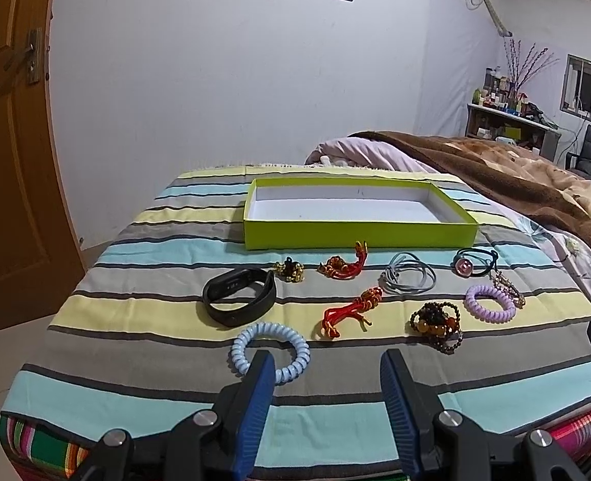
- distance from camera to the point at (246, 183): 21 in.
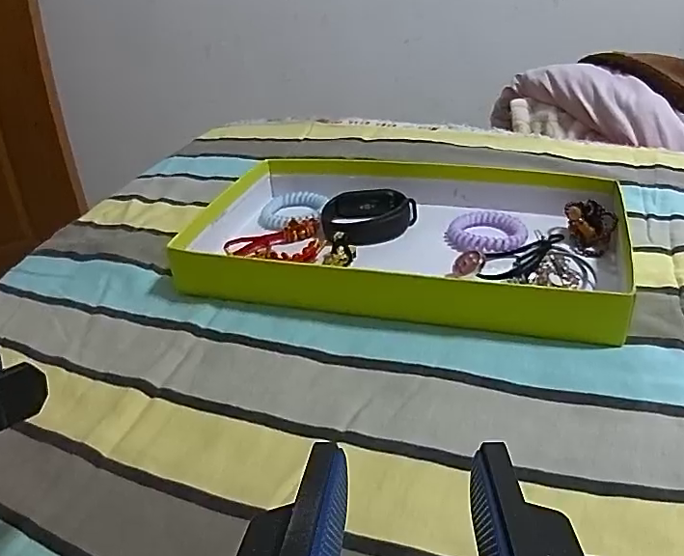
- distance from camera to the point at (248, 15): 52 in.
